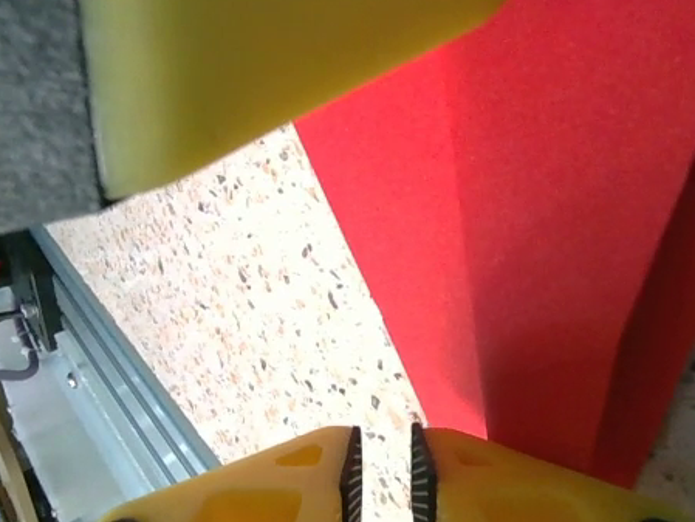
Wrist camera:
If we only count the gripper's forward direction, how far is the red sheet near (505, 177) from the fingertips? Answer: 0.8 cm
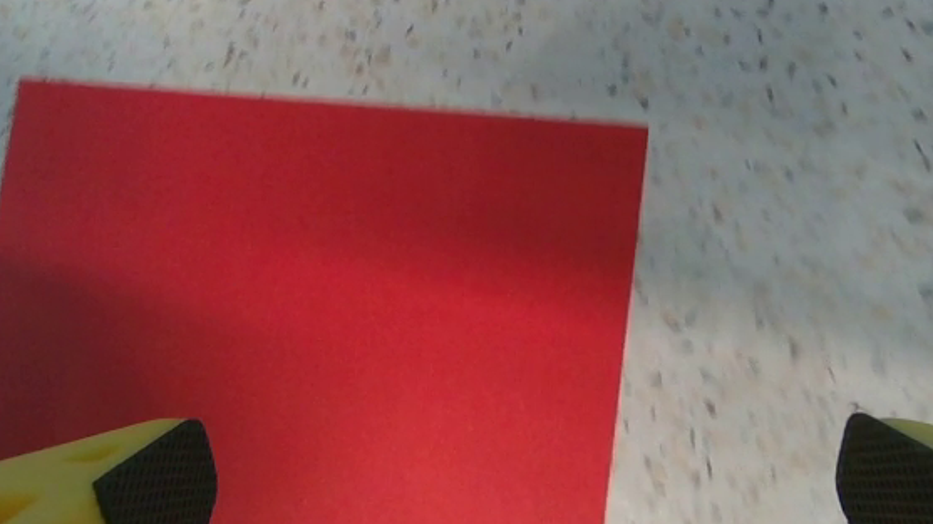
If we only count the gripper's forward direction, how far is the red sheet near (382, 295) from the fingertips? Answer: 7.4 cm
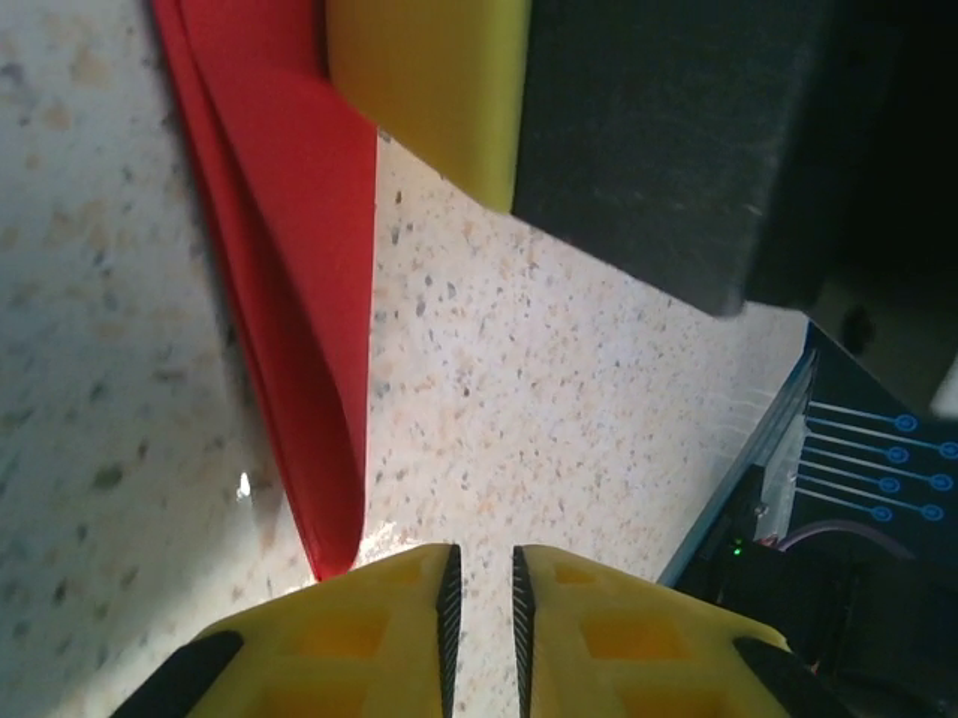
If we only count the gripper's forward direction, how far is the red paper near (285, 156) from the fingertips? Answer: 2.3 cm
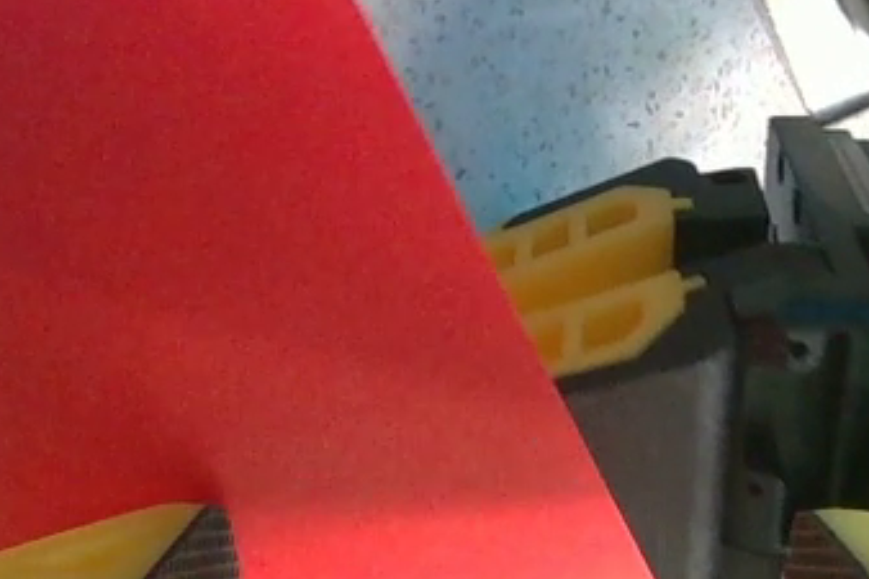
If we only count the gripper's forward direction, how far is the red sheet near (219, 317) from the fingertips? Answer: 0.7 cm
